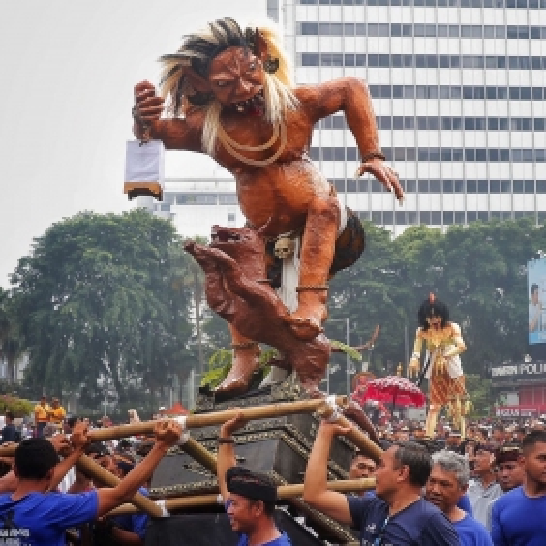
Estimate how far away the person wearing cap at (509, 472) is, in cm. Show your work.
Edges: (505, 446), (511, 489)
Actual size ≈ 29.4 cm
Apparent size = √((511 − 505)² + (489 − 446)²) = 43 px
Focal length ≈ 1260 px
Distance from the camera = focal length × actual size ÷ apparent size = 1260 × 29.4 ÷ 43 = 861.5 cm
